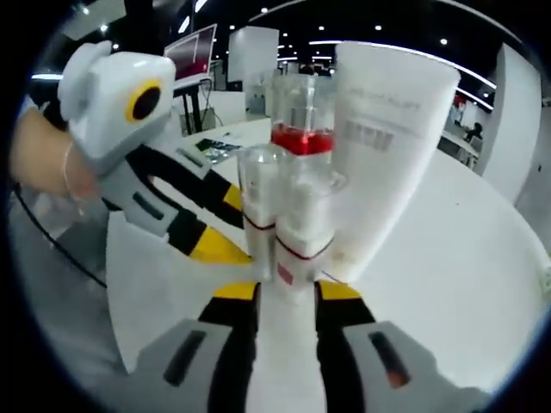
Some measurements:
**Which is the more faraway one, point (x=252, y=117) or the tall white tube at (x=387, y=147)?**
Point (x=252, y=117) is further.

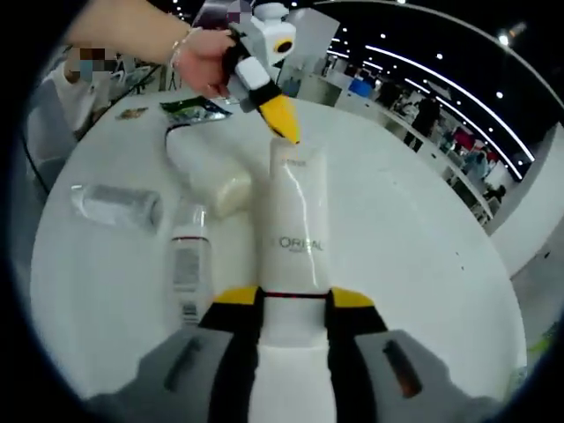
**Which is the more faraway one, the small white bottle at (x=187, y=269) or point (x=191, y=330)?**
The small white bottle at (x=187, y=269) is further.

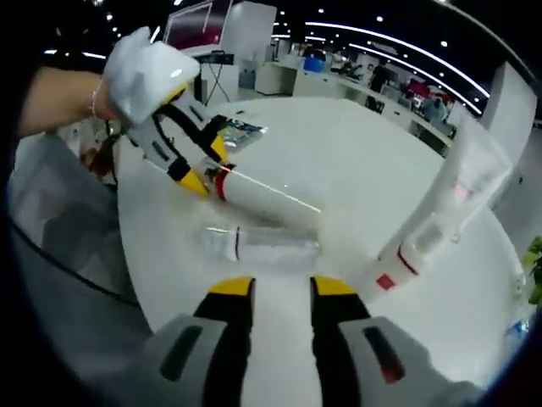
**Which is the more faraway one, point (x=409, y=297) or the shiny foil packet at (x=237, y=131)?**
The shiny foil packet at (x=237, y=131) is further.

